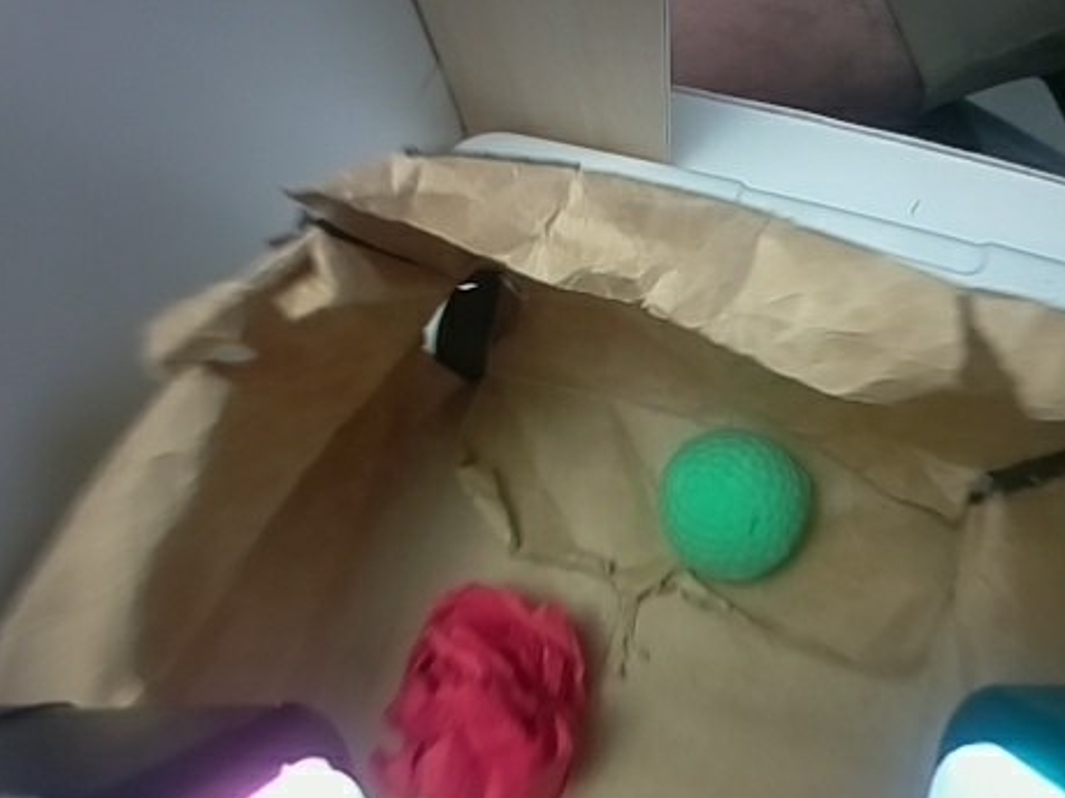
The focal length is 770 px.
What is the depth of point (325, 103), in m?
0.199
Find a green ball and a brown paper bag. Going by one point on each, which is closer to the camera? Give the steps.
Green ball: at (736, 502), depth ≈ 18.8 cm
Brown paper bag: at (680, 295), depth ≈ 12.0 cm
Comparison: 12.0 < 18.8
Closer: brown paper bag
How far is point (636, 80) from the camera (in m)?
0.225
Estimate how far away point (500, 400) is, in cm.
22.9
